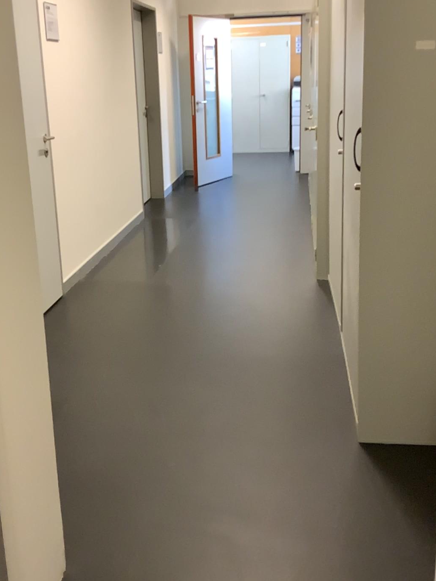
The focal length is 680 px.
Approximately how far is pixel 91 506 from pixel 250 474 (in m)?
0.54

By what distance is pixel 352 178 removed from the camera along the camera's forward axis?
2.37 m

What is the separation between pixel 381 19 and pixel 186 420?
1.66m

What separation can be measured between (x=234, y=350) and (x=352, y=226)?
1.18 m

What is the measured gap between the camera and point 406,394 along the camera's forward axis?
2.52m

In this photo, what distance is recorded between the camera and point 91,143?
473 cm

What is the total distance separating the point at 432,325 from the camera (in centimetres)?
245

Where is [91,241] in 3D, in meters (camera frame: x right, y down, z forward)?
(-0.91, -0.35, 4.82)

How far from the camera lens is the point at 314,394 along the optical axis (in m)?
2.93

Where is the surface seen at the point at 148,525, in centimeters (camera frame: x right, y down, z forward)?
(-21, 71, 212)

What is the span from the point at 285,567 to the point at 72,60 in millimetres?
3532

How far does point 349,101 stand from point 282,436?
4.12ft

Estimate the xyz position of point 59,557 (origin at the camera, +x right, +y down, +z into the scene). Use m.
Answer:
(-0.44, 0.74, 1.93)

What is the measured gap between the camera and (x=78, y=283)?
448 centimetres

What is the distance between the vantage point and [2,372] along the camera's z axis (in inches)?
59.9

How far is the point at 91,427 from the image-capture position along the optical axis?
8.87 ft

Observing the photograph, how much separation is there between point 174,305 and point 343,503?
6.63 ft

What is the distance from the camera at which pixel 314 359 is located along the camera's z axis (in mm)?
3274
